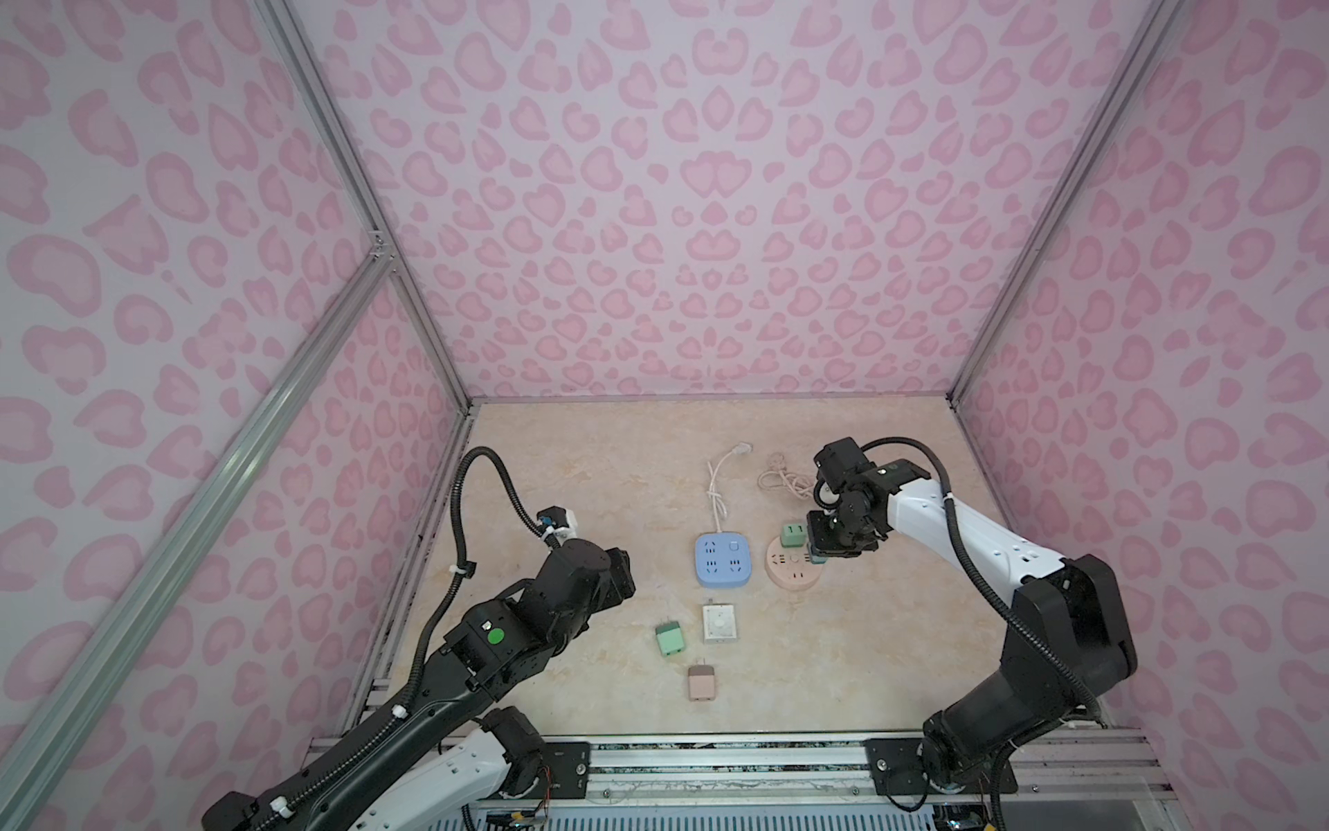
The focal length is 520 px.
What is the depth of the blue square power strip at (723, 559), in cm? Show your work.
Real span ≈ 10.1 cm
Opposite edges: (695, 559), (751, 559)
Span in the image = 751 - 695 = 56 px
Depth = focal length · real span / span in the image = 520 · 10.1 / 56 = 93.8 cm
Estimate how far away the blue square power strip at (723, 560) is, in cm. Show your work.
Real span ≈ 10.2 cm
Opposite edges: (723, 531), (723, 588)
Span in the image = 588 - 531 = 57 px
Depth = focal length · real span / span in the image = 520 · 10.2 / 57 = 93.1 cm
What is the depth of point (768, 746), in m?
0.777
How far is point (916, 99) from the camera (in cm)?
80.7
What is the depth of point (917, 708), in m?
0.810
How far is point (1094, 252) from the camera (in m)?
0.861
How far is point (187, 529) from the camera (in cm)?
56.2
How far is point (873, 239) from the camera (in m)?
0.976
